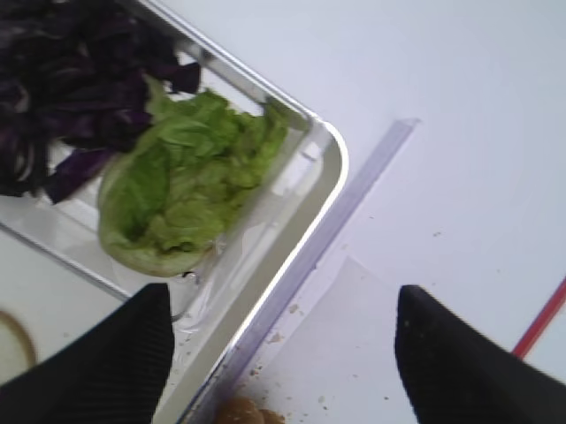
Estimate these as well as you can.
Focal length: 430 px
In 3D, how far are the fingertips from the red strip at <539, 326>?
Options: 27.1 cm | 56.3 cm
-> 27.1 cm
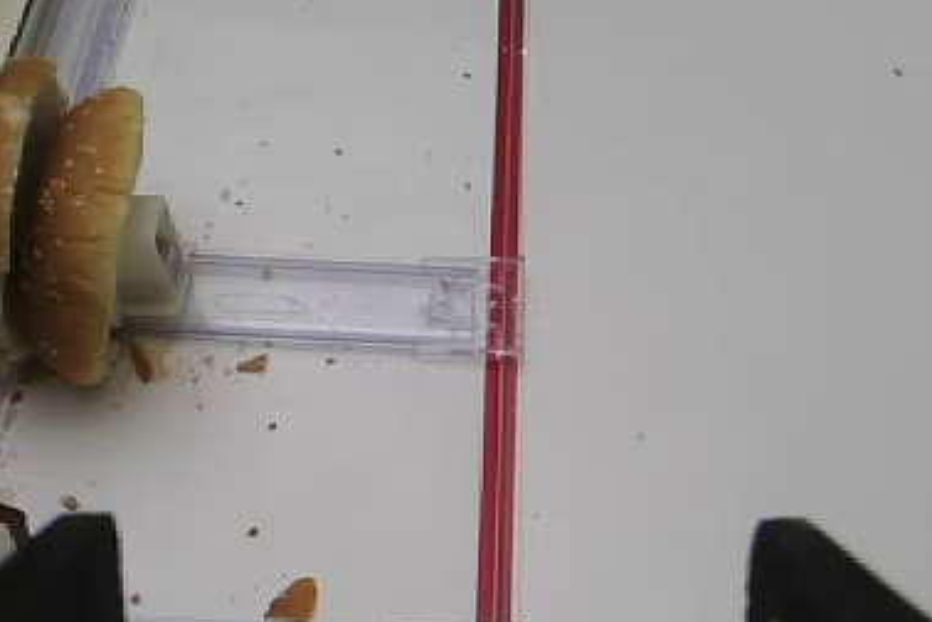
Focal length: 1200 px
In 3D, how far are the fingertips from the red strip at <499, 467>?
Options: 25.9 cm | 13.5 cm
-> 25.9 cm
